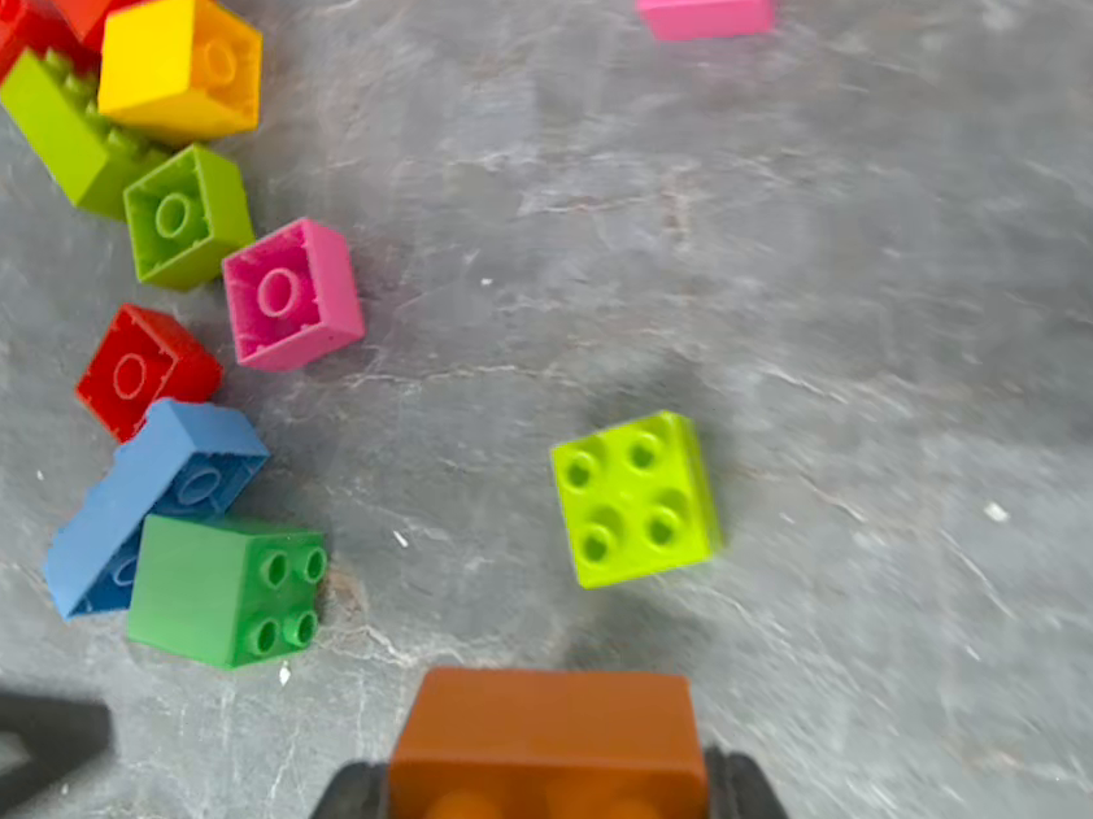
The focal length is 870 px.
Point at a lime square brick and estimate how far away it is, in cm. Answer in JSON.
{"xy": [631, 475], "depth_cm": 20.1}
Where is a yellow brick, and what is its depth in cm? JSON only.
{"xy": [182, 59], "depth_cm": 27.0}
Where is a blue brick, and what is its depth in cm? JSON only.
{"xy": [191, 458], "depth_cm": 25.4}
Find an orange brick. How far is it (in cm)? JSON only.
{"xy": [545, 778], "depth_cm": 8.5}
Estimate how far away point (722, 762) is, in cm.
8.8
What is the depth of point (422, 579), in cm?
24.2
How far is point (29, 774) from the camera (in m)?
0.181
